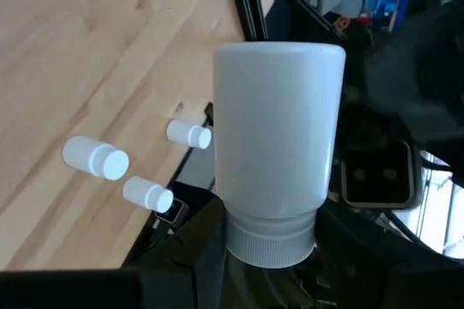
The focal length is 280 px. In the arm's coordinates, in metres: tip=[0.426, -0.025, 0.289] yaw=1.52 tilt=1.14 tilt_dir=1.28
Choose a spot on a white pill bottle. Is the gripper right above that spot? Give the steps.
White pill bottle: pixel (275, 146)
Where the gripper would land: left of the picture
Gap right in the picture ≈ -0.012 m (measured parallel to the ground, though from here the point appears right of the landing spot)
Gap up in the picture ≈ 0.034 m
Picture right, in the arm's axes = (cos(yaw), sin(yaw)) = (cos(1.52), sin(1.52)) = (0.051, 0.999)
Picture up, in the arm's axes = (-sin(yaw), cos(yaw)) = (-0.999, 0.051)
Move = gap right × picture right + gap up × picture up = -0.012 × (0.051, 0.999) + 0.034 × (-0.999, 0.051) = (-0.035, -0.010) m
New position = tip + move = (0.426, -0.025) + (-0.035, -0.010) = (0.391, -0.035) m
Distance to move = √((-0.035)² + (-0.010)²) = 0.036 m
Lined up (within 0.02 m)? 0.036 ≥ 0.02, so no
